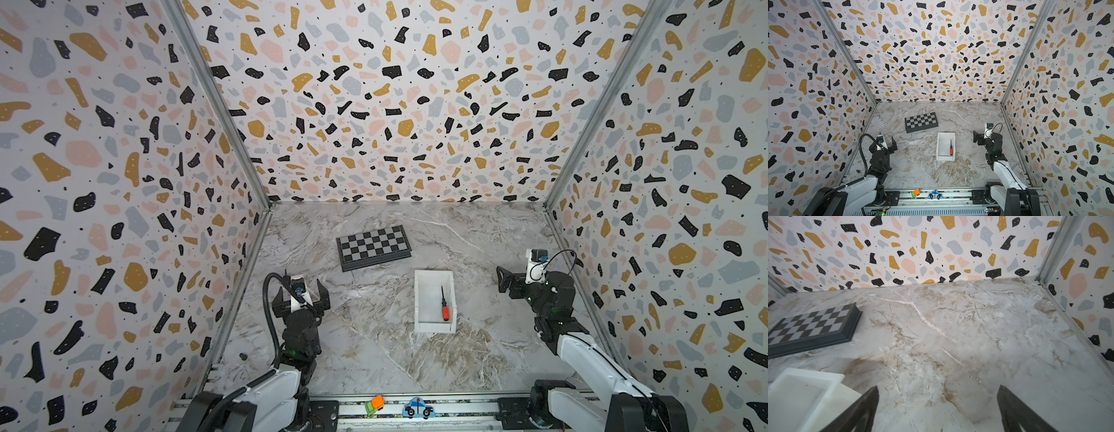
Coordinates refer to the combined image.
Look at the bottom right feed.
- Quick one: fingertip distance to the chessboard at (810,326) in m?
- About 0.445 meters
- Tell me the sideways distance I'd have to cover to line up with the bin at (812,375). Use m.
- 0.202 meters to the left
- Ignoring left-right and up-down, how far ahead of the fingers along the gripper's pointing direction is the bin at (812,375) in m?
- About 0.081 meters
